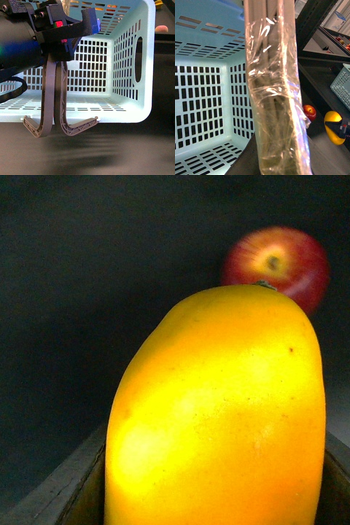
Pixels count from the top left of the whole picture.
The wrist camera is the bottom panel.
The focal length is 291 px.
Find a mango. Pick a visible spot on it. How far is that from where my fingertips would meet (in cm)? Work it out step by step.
Where the fingertips would meet: at (197, 418), depth ≈ 10.0 cm
Mango: at (218, 393), depth ≈ 6.5 cm
Forward = object depth − fingertip depth = 6.5 − 10.0 = -3.5 cm
Right of the fingertips ≈ 0.2 cm
Down from the fingertips ≈ -1.4 cm
Straight-line distance = √(forward² + right² + down²) = √((-3.5)² + 0.2² + (-1.4)²) = 3.8 cm
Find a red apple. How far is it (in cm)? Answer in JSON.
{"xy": [276, 262], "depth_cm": 21.3}
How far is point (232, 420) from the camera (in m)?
0.06
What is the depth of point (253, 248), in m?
0.22
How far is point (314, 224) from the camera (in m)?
0.28
